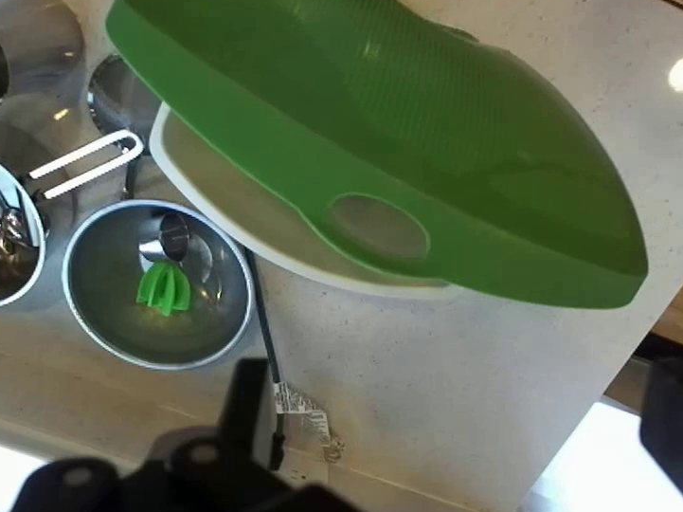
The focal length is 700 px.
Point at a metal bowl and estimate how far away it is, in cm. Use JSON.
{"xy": [179, 342], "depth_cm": 77.2}
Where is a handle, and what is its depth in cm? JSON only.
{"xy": [119, 136], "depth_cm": 59.5}
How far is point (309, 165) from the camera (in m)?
0.276
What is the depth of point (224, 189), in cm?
55.0
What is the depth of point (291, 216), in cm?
58.8
